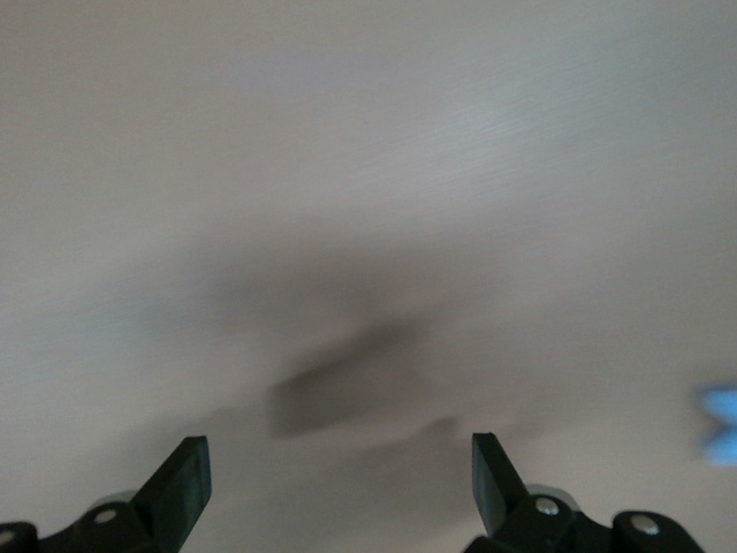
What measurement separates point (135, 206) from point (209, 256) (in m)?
0.033

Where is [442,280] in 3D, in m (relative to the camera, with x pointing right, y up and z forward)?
(0.025, -0.001, 0.156)

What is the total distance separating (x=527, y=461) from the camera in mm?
164

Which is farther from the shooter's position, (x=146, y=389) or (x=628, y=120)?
(x=146, y=389)

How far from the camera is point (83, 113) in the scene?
0.158 meters

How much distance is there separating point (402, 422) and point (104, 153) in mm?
146

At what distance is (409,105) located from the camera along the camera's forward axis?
0.149 m

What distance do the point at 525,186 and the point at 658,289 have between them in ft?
0.191

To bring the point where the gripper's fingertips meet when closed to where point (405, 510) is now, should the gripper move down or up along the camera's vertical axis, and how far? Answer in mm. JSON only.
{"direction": "down", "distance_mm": 29}

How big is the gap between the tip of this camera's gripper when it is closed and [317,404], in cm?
1.6

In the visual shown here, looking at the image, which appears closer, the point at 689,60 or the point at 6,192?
the point at 689,60

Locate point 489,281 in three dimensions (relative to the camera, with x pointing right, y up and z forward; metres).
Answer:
(0.041, -0.001, 0.155)

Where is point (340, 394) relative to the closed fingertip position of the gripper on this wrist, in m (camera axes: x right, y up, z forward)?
(-0.001, 0.017, 0.001)

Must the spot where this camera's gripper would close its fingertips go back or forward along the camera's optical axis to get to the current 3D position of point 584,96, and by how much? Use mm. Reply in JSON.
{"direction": "back", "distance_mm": 18}

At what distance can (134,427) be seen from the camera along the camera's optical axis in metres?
0.174

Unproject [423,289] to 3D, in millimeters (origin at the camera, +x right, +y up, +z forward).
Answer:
(18, -4, 157)

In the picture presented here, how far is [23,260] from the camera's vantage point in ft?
0.553

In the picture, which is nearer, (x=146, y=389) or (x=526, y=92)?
(x=526, y=92)

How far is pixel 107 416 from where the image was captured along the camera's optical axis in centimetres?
17.5

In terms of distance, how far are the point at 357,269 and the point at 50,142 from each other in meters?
0.122

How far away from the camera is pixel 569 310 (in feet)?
0.510

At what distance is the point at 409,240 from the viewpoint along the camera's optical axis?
15.5 cm

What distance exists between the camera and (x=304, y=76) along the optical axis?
15.0 cm

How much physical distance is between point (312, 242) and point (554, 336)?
0.092 meters

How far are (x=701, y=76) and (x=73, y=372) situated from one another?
247mm
